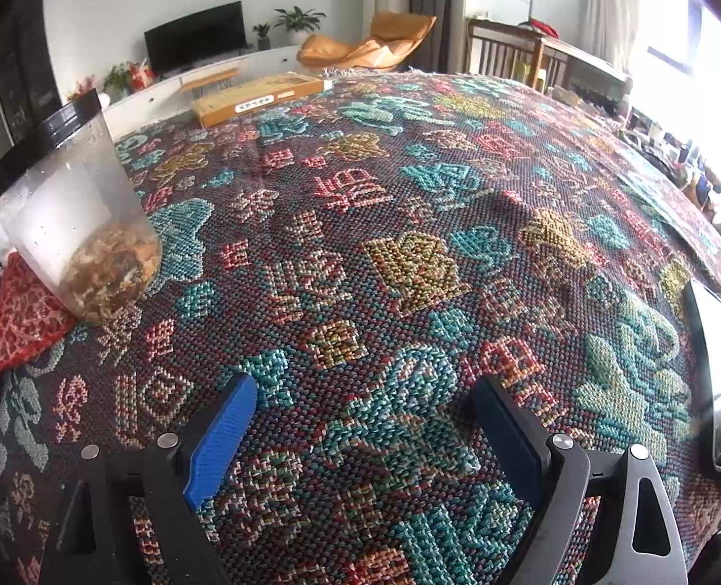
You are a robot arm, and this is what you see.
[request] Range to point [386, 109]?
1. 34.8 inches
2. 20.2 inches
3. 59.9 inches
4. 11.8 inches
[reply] 4
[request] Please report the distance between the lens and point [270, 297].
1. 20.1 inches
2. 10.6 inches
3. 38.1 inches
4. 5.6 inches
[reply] 4
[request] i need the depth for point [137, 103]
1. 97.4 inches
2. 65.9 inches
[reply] 2
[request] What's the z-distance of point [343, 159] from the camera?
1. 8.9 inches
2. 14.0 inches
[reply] 1
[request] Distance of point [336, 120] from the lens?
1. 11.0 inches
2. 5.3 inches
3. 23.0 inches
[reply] 1
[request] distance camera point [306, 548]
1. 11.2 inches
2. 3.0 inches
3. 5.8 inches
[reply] 2
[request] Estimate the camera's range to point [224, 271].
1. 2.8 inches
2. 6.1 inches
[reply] 2
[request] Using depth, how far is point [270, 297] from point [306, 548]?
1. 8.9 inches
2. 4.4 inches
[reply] 2
